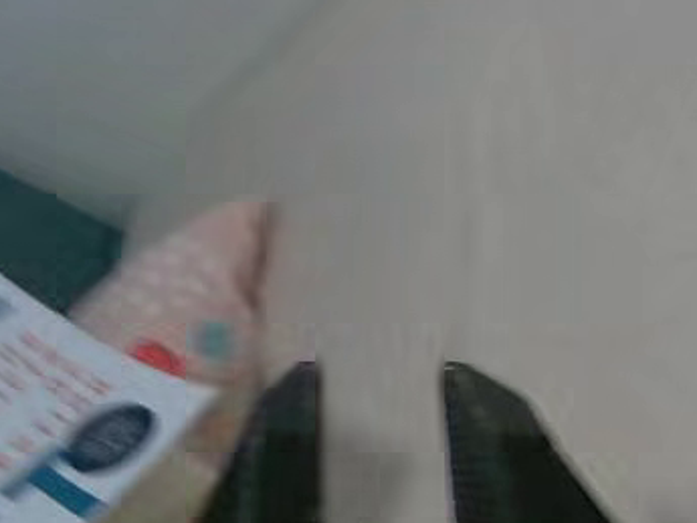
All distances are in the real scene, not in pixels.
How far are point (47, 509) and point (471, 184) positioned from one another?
351 millimetres

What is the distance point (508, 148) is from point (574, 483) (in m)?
0.455

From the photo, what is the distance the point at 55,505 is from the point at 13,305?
10.7cm

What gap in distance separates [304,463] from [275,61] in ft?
2.906

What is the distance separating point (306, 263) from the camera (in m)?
0.679

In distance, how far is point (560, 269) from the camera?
439 mm

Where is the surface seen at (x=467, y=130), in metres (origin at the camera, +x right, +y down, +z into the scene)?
(0.080, -0.089, 0.570)

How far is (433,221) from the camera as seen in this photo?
551 mm

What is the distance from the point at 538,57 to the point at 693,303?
9.22 inches

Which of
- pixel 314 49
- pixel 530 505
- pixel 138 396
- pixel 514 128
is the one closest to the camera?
pixel 530 505

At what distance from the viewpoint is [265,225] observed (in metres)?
0.759

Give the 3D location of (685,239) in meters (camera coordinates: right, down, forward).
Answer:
(0.154, -0.010, 0.388)

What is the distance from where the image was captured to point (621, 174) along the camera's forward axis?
43.7cm

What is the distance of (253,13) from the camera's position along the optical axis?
92.1 cm

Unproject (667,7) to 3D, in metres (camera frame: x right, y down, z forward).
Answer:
(0.177, -0.141, 0.473)

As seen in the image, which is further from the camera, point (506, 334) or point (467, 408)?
point (506, 334)

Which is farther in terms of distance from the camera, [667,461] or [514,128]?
[514,128]

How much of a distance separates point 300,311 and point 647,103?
307mm

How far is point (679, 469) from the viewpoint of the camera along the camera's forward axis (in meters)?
0.336

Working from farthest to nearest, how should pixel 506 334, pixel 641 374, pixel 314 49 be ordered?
pixel 314 49 > pixel 506 334 > pixel 641 374

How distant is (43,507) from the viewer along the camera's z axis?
0.258 metres

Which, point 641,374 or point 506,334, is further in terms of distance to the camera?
point 506,334

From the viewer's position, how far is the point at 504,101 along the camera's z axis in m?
0.551
